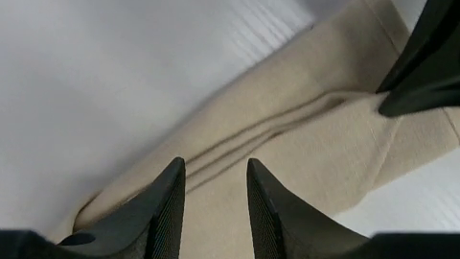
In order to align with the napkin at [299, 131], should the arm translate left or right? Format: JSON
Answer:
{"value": "right"}
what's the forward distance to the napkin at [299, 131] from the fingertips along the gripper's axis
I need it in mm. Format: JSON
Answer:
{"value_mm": 50}
